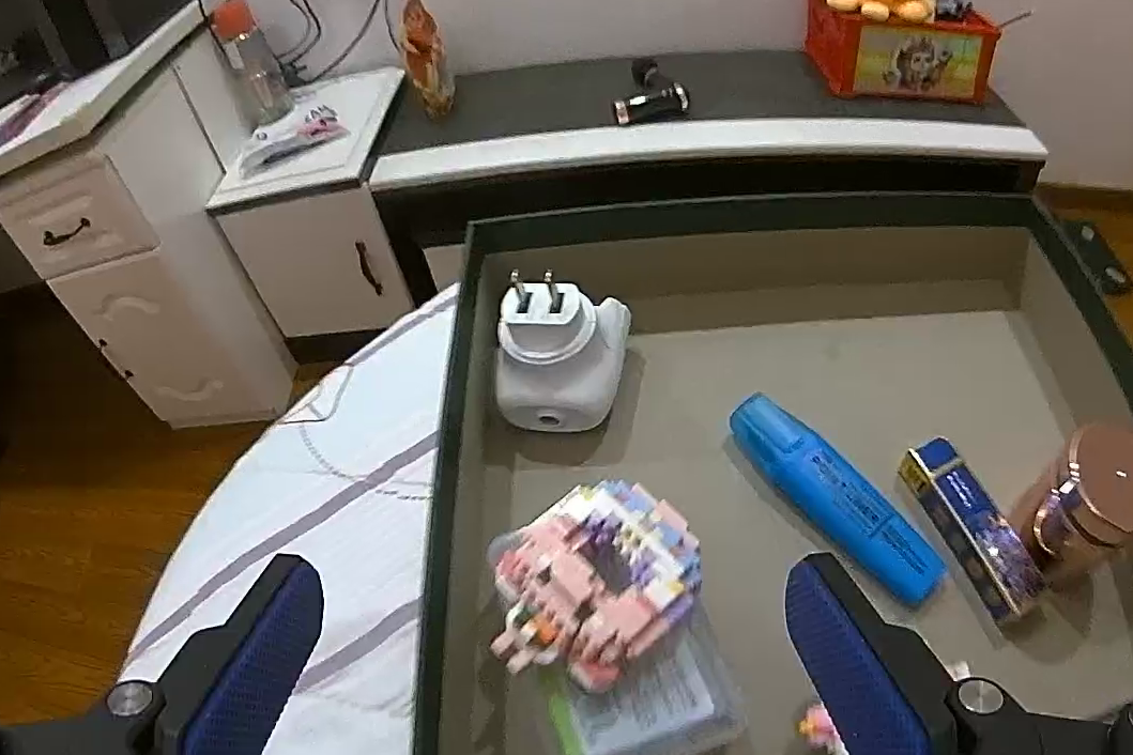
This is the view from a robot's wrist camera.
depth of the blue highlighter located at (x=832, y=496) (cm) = 22
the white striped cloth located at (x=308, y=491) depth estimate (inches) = 11
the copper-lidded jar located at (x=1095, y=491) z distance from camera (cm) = 16
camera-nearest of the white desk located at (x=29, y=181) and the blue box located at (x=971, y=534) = blue box
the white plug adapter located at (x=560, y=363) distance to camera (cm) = 24
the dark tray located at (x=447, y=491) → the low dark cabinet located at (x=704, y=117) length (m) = 0.94
